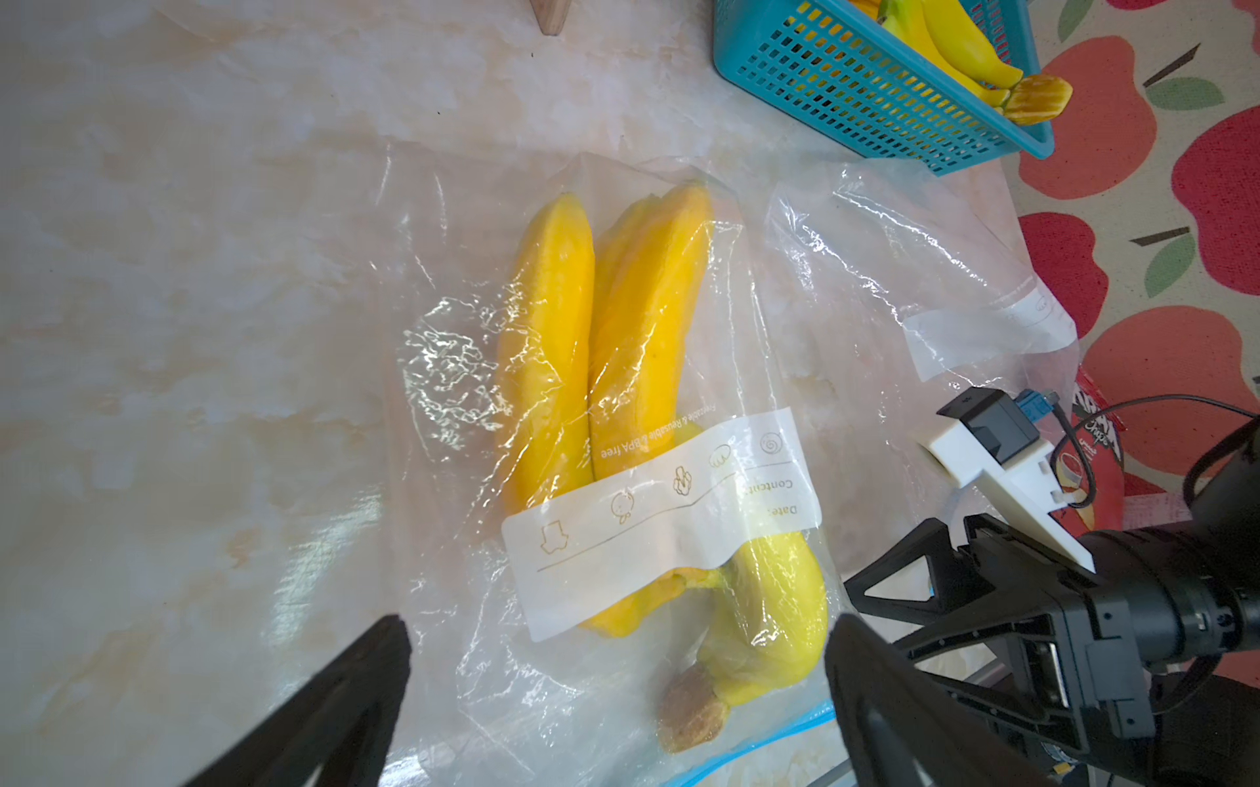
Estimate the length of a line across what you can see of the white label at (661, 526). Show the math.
Actual size ~ 4.0 cm
Edges: (636, 466), (679, 568)
Size in pixels = sqrt((679 - 636)**2 + (568 - 466)**2) = 111 px
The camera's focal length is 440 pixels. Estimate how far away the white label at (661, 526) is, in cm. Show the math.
Distance = focal length * actual size / size in pixels = 440 * 4.0 / 111 = 15.9 cm
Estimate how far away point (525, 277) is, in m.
0.177
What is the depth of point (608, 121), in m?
0.329
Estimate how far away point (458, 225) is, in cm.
26.3
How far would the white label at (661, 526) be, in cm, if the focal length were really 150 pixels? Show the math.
Distance = focal length * actual size / size in pixels = 150 * 4.0 / 111 = 5.4 cm
